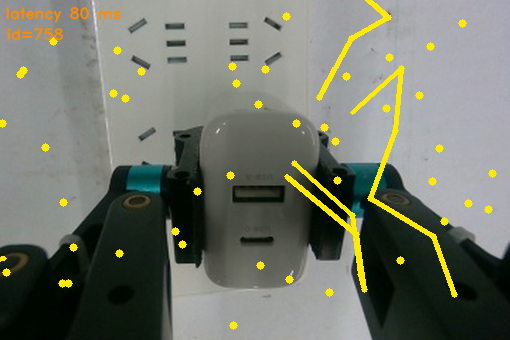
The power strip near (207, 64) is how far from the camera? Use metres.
0.125 m
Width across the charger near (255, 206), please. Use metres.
0.030 m
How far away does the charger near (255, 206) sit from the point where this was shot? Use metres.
0.085 m
